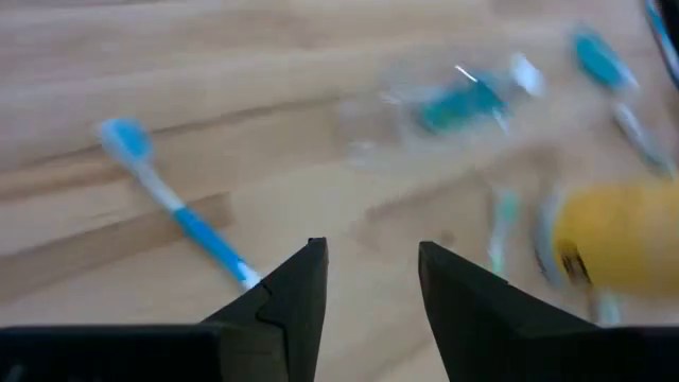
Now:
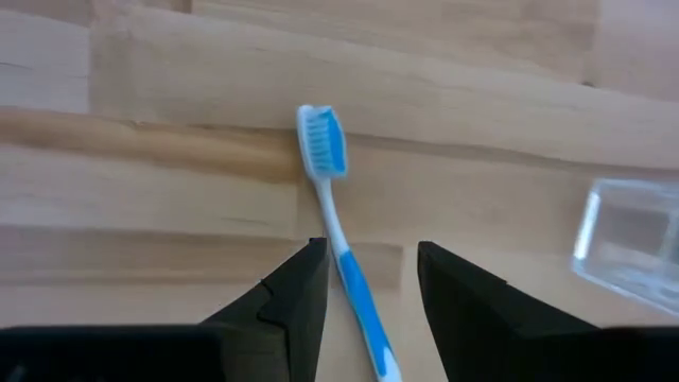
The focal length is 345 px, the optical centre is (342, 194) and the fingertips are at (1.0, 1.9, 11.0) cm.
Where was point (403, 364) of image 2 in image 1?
[258, 269]
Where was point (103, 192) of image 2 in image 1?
out of view
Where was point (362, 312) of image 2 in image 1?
[212, 245]
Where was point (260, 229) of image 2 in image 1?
[108, 217]
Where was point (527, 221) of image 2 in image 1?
[306, 145]
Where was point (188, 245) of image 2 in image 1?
[54, 248]
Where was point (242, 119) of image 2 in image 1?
[60, 148]
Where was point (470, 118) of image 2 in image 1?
[234, 94]
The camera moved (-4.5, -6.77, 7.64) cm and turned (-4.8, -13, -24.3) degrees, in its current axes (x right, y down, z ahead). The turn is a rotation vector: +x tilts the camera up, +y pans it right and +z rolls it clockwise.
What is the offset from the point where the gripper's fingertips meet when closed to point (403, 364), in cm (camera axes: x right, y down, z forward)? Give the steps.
Match in image 1: (258, 269)
Lens distortion: small
Corrected for the turn = (258, 269) rotated by (4.8, 13, 24.3) degrees = (320, 215)
Shift in y = 215 - 364 = -149 px
Pixels from centre = 215 - 194 = 21 px
Depth = (focal length * move down - pixels from centre * move ahead) / shift = (345 * (-6.77) - 21 * 7.64) / (-149) = (-2335.65 - 160.44) / (-149) = -2496.09 / (-149) = 16.8 cm
Right of the camera = (x - centre x) * depth / focal length = (403 - 342) * 16.8 / 345 = 3.0 cm
Down from the camera = (y - centre y) * depth / focal length = (364 - 194) * 16.8 / 345 = 8.3 cm
From the fingertips = (right, down, depth) - fingertips = (3.0, 8.3, 16.8) - (1.0, 1.9, 11.0) = (2.0, 6.4, 5.8) cm
Between the fingers? no
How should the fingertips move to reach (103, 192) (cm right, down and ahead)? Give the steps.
Match in image 1: out of view, so can't triangulate
Estimated depth ~ 13.8 cm
Right of the camera = (x - centre x) * depth / focal length = (103 - 342) * 13.8 / 345 = -9.6 cm
Down from the camera = (y - centre y) * depth / focal length = (192 - 194) * 13.8 / 345 = -0.1 cm
From the fingertips = (right, down, depth) - fingertips = (-9.6, -0.1, 13.8) - (1.0, 1.9, 11.0) = (-10.6, -2.0, 2.8) cm
Between the fingers? no
